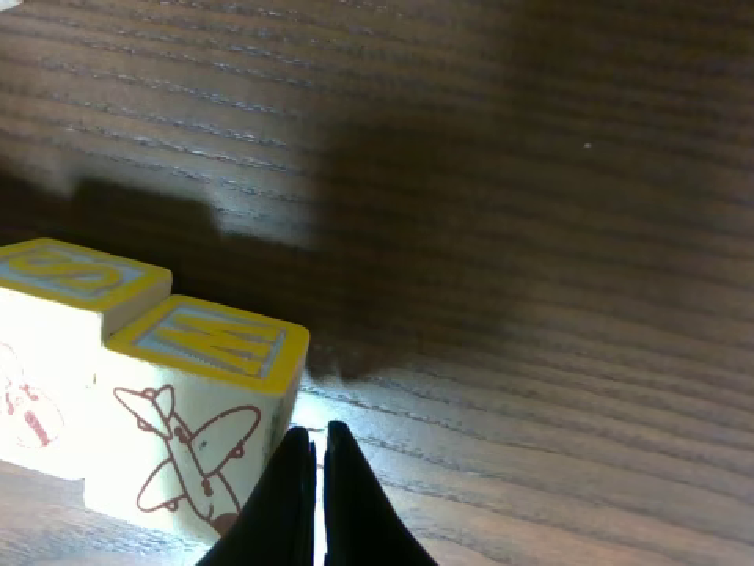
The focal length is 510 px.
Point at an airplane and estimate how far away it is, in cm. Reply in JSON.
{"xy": [201, 448], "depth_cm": 8.0}
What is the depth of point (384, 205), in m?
0.099
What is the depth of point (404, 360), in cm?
10.7
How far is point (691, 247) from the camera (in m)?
0.096
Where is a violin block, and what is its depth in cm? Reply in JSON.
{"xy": [36, 297], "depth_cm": 7.8}
